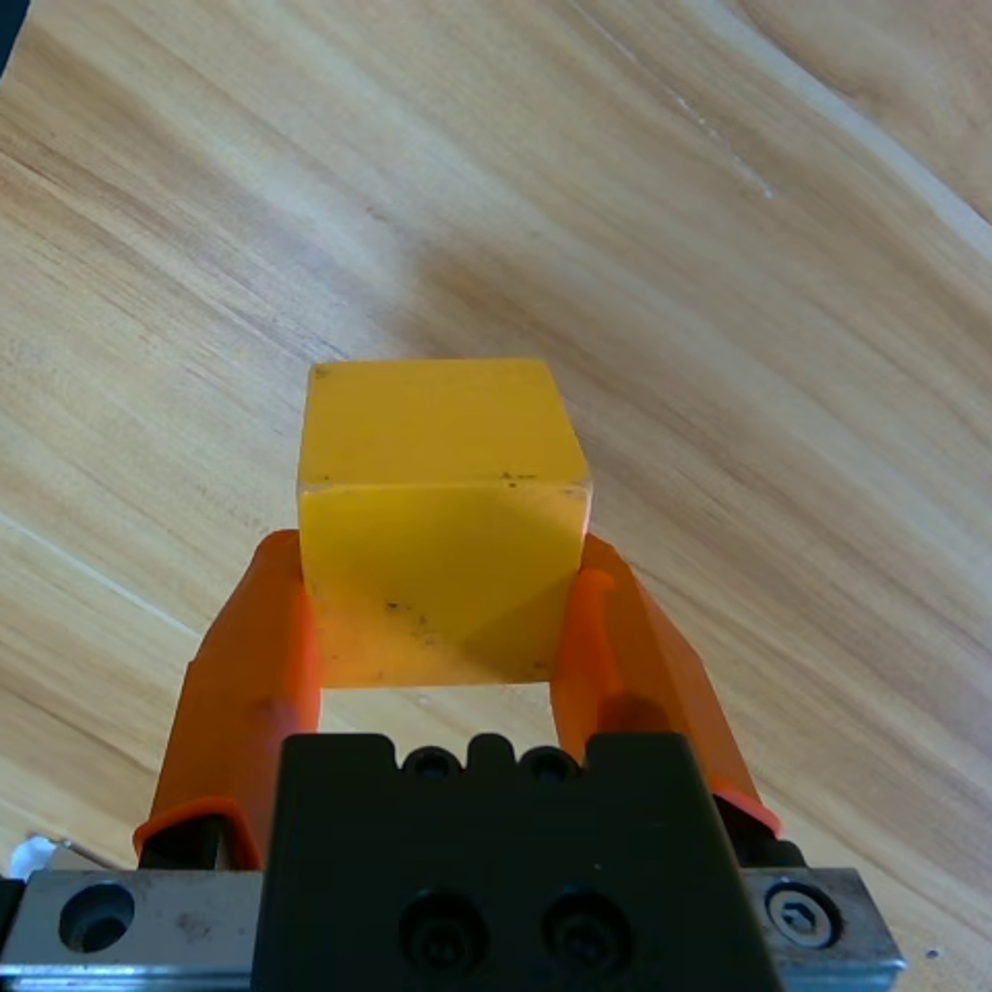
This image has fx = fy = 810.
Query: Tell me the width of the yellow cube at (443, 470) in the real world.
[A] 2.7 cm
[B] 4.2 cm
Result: B
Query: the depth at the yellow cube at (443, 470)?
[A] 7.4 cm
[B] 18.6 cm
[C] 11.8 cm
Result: C
